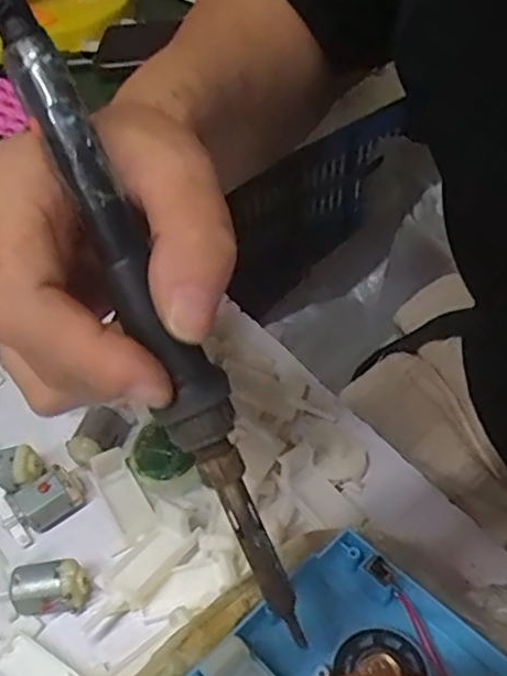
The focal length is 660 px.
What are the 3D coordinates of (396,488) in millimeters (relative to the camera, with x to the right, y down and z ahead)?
(62, 66, 285)

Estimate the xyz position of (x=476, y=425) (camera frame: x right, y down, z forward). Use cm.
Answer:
(12.0, 4.8, 35.7)

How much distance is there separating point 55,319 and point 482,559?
19.7cm

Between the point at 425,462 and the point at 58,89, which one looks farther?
the point at 425,462

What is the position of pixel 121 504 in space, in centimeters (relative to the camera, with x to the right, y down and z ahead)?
(-5.8, 7.4, 28.3)

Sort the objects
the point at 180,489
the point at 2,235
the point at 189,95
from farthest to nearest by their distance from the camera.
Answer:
1. the point at 180,489
2. the point at 189,95
3. the point at 2,235

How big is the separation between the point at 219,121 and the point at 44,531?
7.45 inches

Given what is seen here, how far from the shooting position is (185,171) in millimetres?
182

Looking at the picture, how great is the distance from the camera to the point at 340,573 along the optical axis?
0.747ft

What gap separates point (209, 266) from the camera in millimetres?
168

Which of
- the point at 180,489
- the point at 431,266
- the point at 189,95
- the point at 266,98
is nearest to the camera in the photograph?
the point at 189,95

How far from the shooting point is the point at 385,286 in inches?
31.85

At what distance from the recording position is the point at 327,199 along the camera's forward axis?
112.0cm

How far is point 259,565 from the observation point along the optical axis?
0.599 ft

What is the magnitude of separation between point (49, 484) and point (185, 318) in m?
0.148

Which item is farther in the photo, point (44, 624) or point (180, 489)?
point (180, 489)

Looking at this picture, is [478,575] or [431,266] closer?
[478,575]

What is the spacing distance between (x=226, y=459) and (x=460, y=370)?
0.232m

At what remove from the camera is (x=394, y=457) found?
29.5 centimetres

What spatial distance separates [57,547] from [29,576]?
0.094ft

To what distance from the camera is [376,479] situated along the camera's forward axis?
28.7 centimetres

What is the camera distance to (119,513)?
11.05 inches

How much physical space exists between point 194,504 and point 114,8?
530 millimetres
